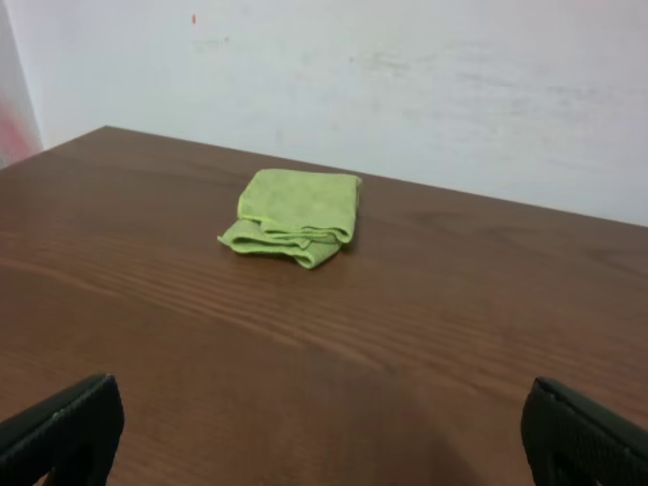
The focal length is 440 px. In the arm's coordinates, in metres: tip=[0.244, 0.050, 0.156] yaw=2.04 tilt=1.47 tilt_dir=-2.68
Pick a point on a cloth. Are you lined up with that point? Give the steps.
Cloth: at (296, 218)
Spot straight below the gripper: below the picture
Error right in the picture ≈ -0.011 m
Error up in the picture ≈ 0.326 m
Picture right, in the arm's axes = (cos(yaw), sin(yaw)) = (cos(2.04), sin(2.04)) = (-0.452, 0.892)
Picture up, in the arm's axes = (-sin(yaw), cos(yaw)) = (-0.892, -0.452)
Move = error right × picture right + error up × picture up = -0.011 × (-0.452, 0.892) + 0.326 × (-0.892, -0.452) = (-0.286, -0.157) m
New position = tip + move = (0.244, 0.050) + (-0.286, -0.157) = (-0.042, -0.107) m
Length of the move = √((-0.286)² + (-0.157)²) = 0.326 m
Lined up (within 0.02 m)? 0.326 ≥ 0.02, so no
